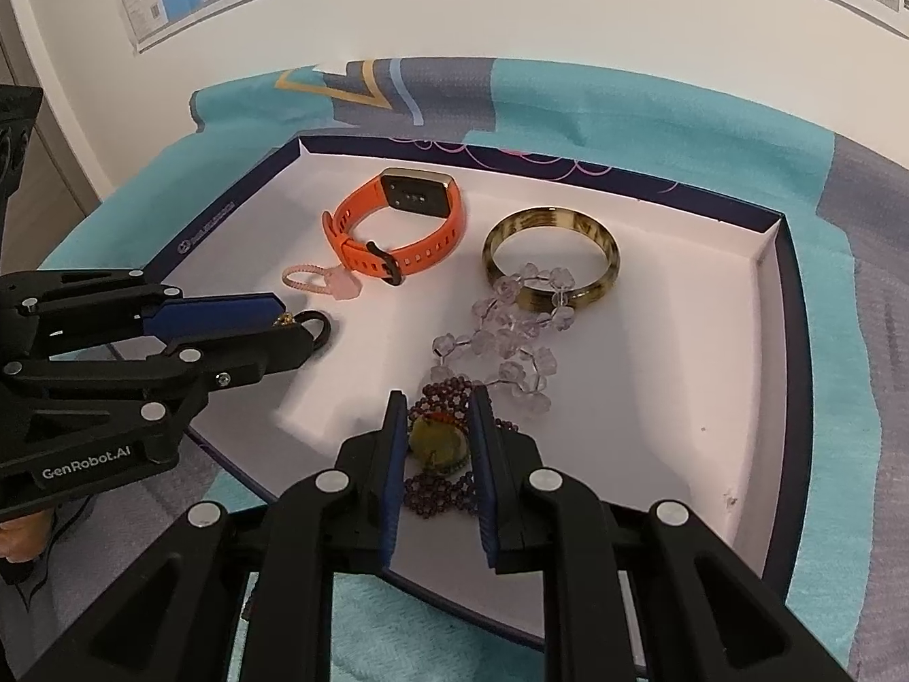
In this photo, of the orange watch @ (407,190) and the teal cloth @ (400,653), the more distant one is the orange watch.
